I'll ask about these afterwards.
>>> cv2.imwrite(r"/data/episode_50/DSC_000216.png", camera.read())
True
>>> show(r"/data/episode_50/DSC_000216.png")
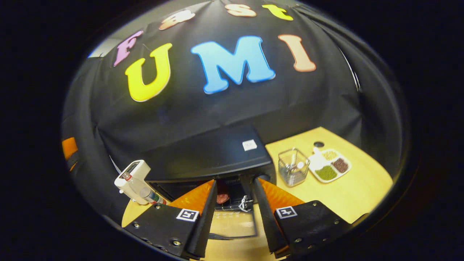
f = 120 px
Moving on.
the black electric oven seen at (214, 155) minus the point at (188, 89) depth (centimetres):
-17.6
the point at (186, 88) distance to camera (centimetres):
44.8
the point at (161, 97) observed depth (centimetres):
44.1
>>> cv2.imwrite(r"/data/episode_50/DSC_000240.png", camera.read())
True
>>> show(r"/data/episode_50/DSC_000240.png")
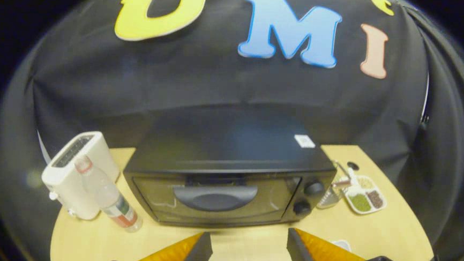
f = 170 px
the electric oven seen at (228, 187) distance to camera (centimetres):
20.4
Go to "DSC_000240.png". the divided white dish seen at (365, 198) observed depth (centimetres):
33.5
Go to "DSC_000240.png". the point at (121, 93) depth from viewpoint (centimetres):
51.5
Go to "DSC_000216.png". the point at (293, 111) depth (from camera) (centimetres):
51.9
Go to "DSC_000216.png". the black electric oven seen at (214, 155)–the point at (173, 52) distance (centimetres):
55.9
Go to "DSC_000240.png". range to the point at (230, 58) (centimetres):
51.5
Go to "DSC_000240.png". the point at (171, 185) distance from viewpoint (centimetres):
21.1
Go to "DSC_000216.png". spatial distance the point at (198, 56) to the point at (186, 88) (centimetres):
18.4
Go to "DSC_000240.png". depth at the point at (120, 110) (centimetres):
54.7
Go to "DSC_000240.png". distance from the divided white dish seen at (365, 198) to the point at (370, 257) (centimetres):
20.4
